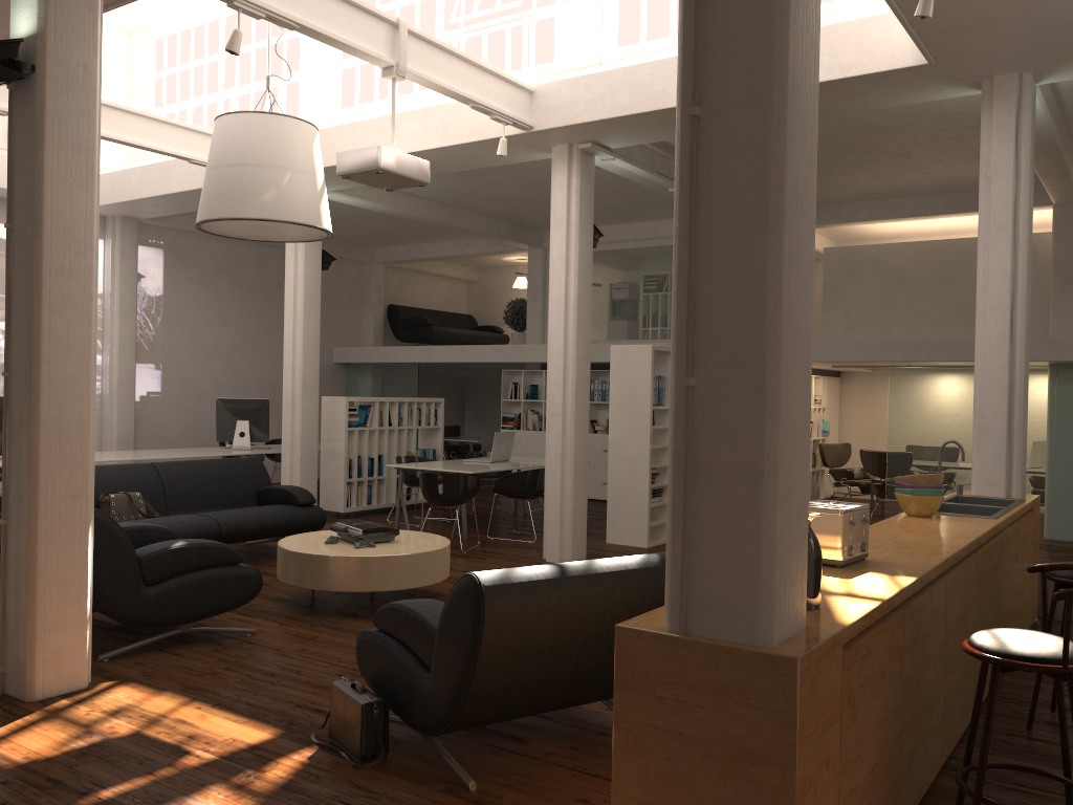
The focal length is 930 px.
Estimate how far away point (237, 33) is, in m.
7.195
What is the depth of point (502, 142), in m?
10.127
